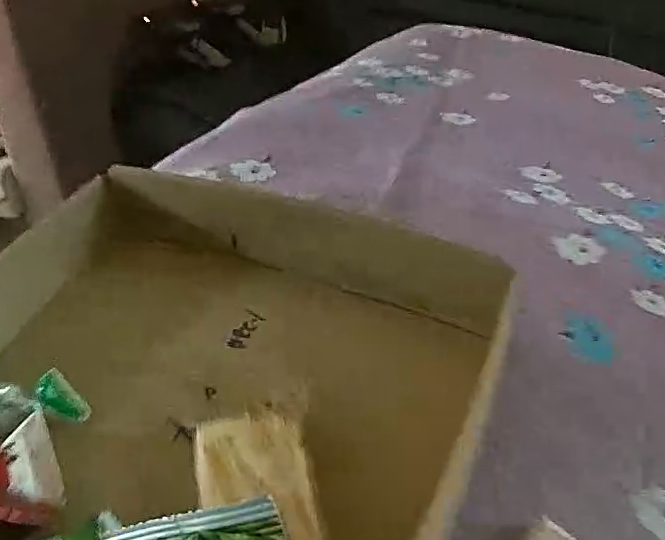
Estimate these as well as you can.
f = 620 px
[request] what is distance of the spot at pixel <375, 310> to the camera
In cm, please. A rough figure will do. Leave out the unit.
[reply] 26
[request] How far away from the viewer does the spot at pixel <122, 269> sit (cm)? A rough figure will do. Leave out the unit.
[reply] 29
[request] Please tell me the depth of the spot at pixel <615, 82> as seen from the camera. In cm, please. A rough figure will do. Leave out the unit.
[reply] 54
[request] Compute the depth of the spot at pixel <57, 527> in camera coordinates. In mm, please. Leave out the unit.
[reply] 154
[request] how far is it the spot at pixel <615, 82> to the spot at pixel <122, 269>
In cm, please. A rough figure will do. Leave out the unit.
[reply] 50
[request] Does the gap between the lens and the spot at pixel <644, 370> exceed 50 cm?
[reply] no
